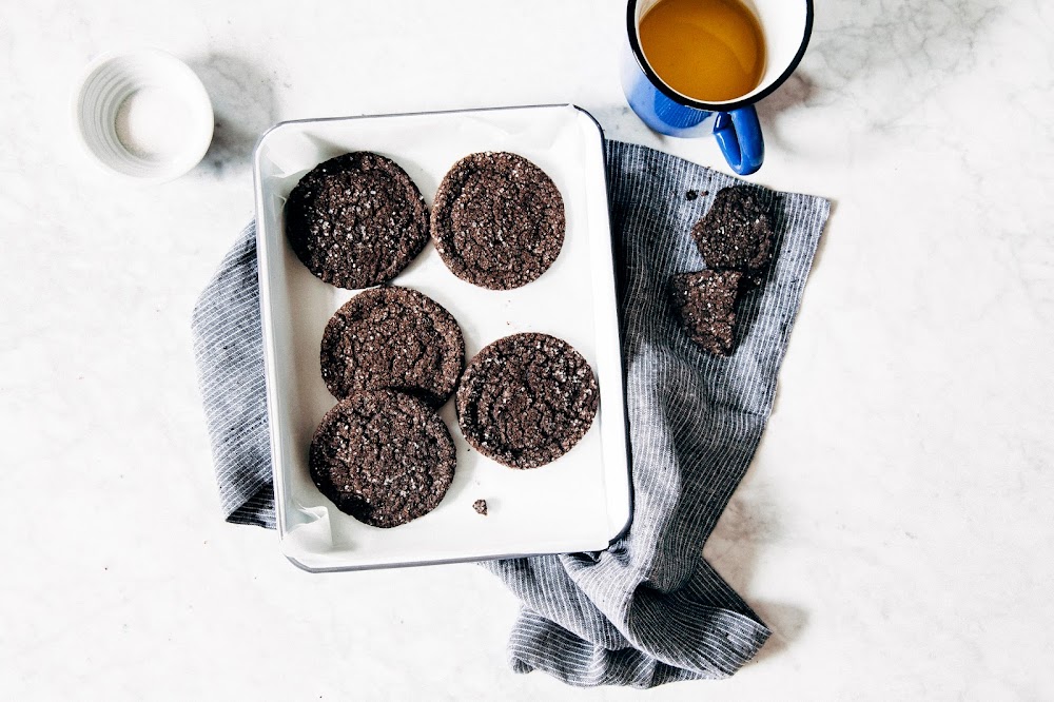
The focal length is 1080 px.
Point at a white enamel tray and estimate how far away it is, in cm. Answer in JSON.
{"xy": [481, 314], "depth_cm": 67.3}
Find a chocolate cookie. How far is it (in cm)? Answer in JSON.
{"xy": [383, 457], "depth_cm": 65.3}
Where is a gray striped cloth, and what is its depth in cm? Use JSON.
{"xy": [667, 415], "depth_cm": 66.3}
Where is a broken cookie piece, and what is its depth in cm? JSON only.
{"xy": [737, 232], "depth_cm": 66.5}
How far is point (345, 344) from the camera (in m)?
0.66
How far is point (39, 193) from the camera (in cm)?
68.6
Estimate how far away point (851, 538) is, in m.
0.70
